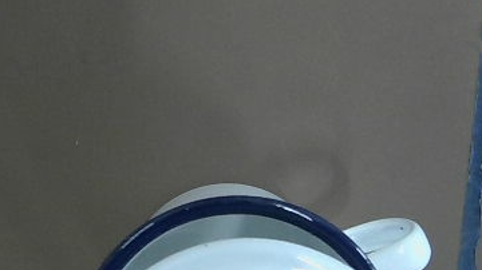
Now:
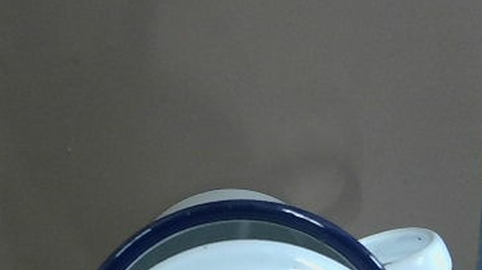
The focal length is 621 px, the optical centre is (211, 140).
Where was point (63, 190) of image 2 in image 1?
[71, 181]
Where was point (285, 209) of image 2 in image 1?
[281, 205]
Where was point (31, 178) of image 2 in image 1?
[41, 169]
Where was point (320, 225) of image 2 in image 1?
[311, 219]
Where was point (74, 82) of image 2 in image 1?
[82, 79]
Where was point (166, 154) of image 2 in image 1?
[169, 148]
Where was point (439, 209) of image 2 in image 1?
[424, 203]
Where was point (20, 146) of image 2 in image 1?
[31, 139]
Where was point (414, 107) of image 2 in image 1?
[402, 107]
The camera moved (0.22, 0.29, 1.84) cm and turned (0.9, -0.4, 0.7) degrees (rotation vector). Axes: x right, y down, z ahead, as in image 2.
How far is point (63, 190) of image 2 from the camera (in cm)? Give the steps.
In image 1: (71, 181)
Lens distortion: small
Corrected for the turn = (71, 181) rotated by (-0.9, 0.4, -0.7) degrees = (76, 192)
Disparity in x = 76 - 63 = 13 px
Pixels from centre = 76 - 211 = -135 px
Depth = (focal length · move right - pixels from centre · move ahead) / disparity = (621 · 0.22 - (-135) · 1.84) / 13 = (136.62 - (-248.4)) / 13 = 385.02 / 13 = 29.6 cm
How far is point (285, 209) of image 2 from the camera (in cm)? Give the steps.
In image 1: (281, 205)
Lens distortion: small
Corrected for the turn = (281, 205) rotated by (-0.9, 0.4, -0.7) degrees = (286, 214)
Disparity in y = 214 - 209 = 5 px, too small to triangulate
Estimated depth ≈ 18.5 cm
